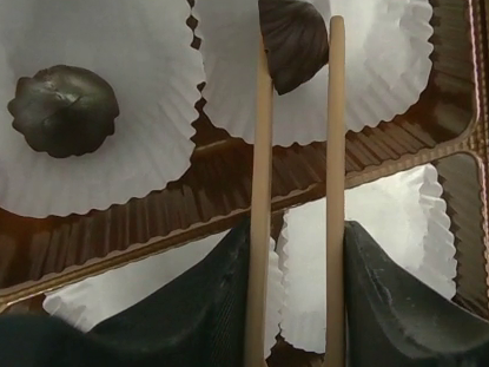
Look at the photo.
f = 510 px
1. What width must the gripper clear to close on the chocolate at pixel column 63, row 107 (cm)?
Looks like 2.9 cm.
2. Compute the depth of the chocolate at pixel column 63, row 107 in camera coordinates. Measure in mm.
About 144 mm from the camera.
